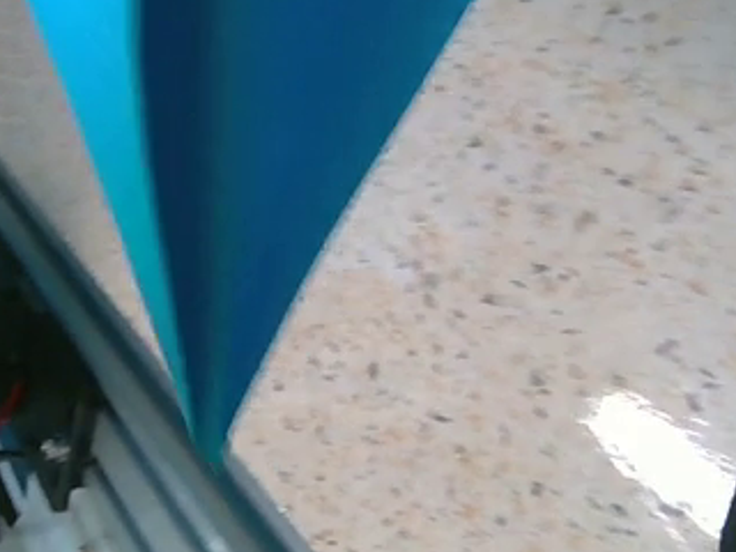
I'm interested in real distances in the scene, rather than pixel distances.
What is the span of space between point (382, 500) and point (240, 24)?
202 millimetres

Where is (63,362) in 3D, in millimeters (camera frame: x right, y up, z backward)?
(-146, -41, -426)

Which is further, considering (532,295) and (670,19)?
(532,295)

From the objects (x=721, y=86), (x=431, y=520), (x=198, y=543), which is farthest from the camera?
(x=198, y=543)

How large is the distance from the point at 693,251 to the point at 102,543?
308 mm

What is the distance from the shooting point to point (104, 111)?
0.08m

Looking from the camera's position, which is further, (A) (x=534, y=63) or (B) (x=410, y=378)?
(B) (x=410, y=378)

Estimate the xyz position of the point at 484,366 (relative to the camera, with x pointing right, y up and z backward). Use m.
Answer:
(0.028, -0.022, -0.231)

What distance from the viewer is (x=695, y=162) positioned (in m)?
0.19

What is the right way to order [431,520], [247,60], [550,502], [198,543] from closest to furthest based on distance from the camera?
[247,60]
[550,502]
[431,520]
[198,543]

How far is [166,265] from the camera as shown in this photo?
0.268ft

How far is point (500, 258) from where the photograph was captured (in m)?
0.23

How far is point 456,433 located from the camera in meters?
0.24

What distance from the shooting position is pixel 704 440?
7.37 inches

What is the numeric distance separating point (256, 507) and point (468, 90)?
0.527ft

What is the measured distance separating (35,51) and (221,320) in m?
0.47

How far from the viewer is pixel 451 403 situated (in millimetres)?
240

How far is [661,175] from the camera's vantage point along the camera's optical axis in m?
0.19

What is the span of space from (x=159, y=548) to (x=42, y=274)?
0.18m

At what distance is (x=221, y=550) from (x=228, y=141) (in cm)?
27.3

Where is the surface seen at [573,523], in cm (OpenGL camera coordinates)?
(4.5, -5.4, -21.2)

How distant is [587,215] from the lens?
20.7cm

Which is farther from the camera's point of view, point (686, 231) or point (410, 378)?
point (410, 378)
